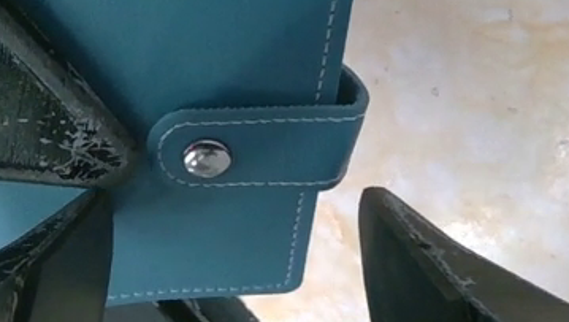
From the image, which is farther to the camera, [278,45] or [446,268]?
[278,45]

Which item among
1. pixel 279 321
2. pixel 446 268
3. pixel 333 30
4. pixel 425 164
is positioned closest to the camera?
pixel 446 268

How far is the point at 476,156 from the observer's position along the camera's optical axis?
10.58 inches

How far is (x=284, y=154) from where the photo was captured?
0.454ft

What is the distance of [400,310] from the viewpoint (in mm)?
114

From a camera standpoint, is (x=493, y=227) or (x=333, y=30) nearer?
(x=333, y=30)

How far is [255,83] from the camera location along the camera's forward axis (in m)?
0.13

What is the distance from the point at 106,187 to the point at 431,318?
7.3 centimetres

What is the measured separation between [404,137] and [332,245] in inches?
2.35

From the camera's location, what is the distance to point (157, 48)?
122mm

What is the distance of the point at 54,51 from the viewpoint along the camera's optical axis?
0.12m

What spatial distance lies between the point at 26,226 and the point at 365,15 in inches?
6.35

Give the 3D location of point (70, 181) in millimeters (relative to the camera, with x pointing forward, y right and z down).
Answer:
(133, -42, 4)

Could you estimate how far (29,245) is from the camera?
10.6cm

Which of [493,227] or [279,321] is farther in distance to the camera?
[279,321]

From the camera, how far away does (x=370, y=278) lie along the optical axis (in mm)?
141

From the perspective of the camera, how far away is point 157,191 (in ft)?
0.47

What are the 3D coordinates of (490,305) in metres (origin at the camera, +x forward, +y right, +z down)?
(0.087, 0.025, 0.018)

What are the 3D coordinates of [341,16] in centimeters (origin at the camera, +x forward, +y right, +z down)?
(12.3, 1.0, -2.6)

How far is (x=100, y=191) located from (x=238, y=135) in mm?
30

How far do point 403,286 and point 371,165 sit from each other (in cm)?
17.3

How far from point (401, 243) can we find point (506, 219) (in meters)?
0.17

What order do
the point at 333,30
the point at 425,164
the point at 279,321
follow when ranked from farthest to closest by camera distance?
1. the point at 279,321
2. the point at 425,164
3. the point at 333,30
